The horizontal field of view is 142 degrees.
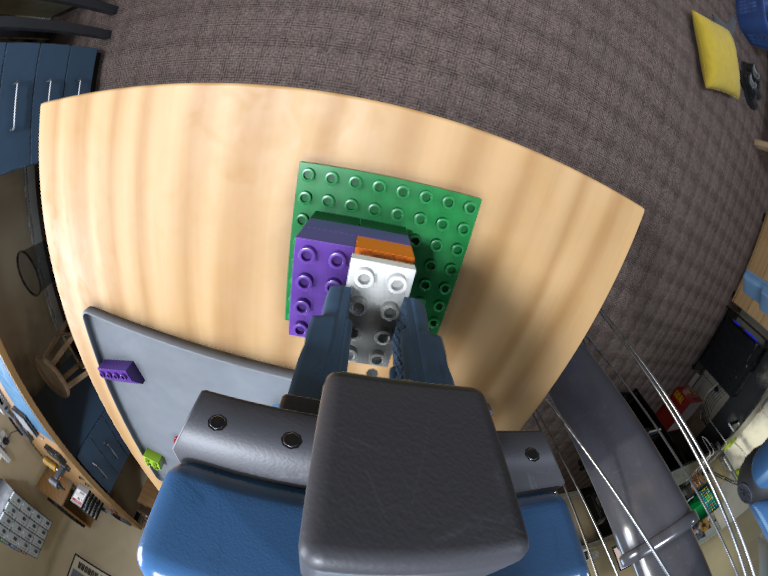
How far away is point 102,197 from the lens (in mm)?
192

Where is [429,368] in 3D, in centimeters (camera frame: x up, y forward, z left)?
(-2.9, 10.7, -1.6)

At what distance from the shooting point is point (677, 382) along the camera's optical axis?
1.694 metres

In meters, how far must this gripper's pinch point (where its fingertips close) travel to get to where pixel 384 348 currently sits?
0.024

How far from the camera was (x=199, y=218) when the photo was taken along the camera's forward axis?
210mm

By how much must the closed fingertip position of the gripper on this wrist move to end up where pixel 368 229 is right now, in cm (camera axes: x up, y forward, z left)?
(5.0, 3.2, 0.4)

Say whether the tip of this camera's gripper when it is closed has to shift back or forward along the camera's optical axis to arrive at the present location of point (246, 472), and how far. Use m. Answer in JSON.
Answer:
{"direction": "back", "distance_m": 0.107}

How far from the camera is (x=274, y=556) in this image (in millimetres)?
37

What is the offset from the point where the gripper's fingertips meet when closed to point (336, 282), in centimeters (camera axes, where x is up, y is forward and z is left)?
(1.7, 0.5, 1.9)

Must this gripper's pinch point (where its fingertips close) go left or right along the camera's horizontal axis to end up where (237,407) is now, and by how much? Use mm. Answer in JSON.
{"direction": "left", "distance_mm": 29}

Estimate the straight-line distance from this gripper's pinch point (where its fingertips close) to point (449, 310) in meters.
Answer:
0.113

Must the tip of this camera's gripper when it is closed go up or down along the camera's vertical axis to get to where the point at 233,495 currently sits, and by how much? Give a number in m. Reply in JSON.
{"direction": "down", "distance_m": 0.026}

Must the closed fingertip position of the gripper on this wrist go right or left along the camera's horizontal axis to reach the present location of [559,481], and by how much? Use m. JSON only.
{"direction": "right", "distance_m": 0.051}

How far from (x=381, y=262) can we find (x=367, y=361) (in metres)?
0.061

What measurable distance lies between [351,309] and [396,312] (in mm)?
22

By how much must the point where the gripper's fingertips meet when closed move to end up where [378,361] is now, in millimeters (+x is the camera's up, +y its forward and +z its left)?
(-28, 15, -3)

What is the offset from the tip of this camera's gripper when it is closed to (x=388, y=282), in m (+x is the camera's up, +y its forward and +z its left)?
(0.016, -0.011, -0.008)

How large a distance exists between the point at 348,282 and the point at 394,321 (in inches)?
1.28

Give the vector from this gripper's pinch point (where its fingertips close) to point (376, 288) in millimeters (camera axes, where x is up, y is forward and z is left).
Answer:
(13, -5, -2)

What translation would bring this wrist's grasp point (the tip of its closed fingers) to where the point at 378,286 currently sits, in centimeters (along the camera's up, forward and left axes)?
(1.4, -0.6, -0.3)
